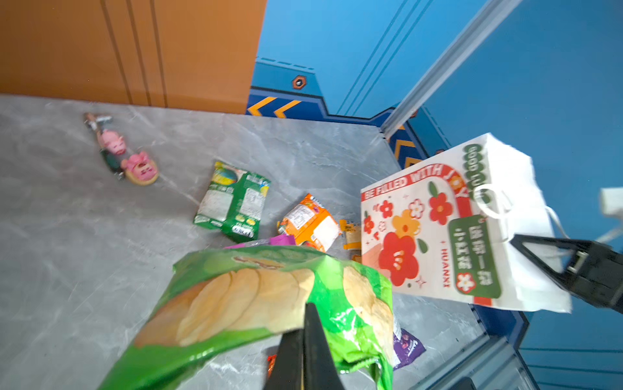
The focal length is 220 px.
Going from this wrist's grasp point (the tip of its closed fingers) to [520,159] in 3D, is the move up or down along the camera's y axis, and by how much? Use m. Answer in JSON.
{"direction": "up", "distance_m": 0.098}

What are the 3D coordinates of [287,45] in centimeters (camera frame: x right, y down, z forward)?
(-4.1, -33.1, 53.2)

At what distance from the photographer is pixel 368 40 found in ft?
1.908

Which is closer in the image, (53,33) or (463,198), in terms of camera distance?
(463,198)

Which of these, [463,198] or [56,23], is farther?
[56,23]

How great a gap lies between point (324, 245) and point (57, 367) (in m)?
0.448

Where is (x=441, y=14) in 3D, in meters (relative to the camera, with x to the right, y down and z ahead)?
(0.368, -0.440, 0.580)

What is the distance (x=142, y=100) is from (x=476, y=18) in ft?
3.017

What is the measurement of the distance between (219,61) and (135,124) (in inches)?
9.25

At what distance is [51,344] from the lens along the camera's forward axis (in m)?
0.301

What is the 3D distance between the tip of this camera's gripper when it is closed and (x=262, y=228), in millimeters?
419

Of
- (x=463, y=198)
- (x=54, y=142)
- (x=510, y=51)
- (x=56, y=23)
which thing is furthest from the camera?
(x=510, y=51)

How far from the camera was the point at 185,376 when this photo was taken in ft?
0.229

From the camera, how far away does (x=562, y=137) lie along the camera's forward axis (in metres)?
0.508

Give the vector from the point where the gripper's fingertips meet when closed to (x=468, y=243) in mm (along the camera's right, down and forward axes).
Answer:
(253, 24, 239)

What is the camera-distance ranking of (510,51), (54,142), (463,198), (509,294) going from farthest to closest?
(510,51) → (54,142) → (463,198) → (509,294)

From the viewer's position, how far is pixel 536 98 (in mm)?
541

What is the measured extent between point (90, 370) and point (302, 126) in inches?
26.05

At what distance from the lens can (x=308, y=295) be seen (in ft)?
0.299

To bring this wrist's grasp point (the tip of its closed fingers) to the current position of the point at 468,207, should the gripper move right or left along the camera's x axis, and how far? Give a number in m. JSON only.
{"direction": "right", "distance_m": 0.258}

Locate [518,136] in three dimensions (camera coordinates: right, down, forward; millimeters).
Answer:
(568, -136, 576)

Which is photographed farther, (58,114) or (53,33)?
(58,114)

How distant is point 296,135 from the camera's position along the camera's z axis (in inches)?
26.84

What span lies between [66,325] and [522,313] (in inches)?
38.52

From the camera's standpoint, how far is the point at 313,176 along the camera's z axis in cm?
62.9

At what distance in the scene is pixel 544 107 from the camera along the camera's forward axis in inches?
20.85

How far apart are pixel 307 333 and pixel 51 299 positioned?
458 mm
